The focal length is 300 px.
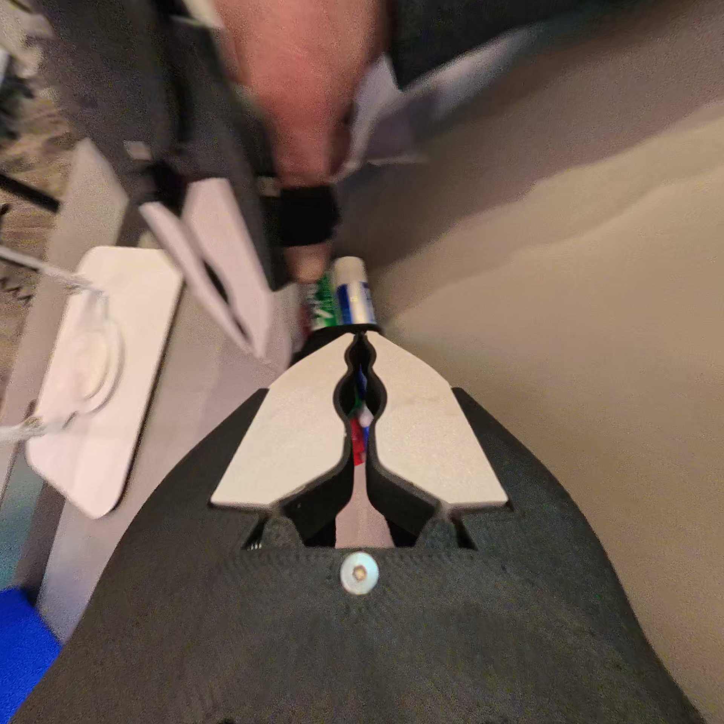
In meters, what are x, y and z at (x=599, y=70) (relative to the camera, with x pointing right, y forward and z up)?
(0.114, 0.146, 0.140)

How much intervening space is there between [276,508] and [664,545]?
0.145m

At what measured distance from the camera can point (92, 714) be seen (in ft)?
0.125

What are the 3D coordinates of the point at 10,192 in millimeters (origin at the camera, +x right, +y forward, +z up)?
(-1462, 1263, 705)

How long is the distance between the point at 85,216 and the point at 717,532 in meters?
0.537

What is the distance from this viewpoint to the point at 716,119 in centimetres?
12.5

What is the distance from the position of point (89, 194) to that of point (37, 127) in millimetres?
3585

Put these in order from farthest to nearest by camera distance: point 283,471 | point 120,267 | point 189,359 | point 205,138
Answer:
point 120,267
point 189,359
point 205,138
point 283,471

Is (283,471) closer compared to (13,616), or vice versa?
(283,471)

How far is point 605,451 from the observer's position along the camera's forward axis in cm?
12.4

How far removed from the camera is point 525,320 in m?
0.144

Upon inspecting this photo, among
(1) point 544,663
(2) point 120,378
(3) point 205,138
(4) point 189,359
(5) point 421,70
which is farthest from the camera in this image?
(2) point 120,378

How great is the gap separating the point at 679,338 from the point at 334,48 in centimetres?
16.7

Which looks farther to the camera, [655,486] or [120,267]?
[120,267]

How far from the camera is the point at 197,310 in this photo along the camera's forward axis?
0.784 ft

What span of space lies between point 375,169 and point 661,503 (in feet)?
0.711

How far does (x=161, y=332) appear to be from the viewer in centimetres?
24.6

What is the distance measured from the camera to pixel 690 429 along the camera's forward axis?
0.115m

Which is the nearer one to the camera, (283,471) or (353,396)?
(283,471)

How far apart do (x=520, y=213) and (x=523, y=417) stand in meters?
0.100

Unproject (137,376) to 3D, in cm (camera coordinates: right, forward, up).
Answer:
(-18.5, 25.0, -1.2)

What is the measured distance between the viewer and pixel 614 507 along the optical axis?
12.0 cm

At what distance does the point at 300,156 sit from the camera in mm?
112
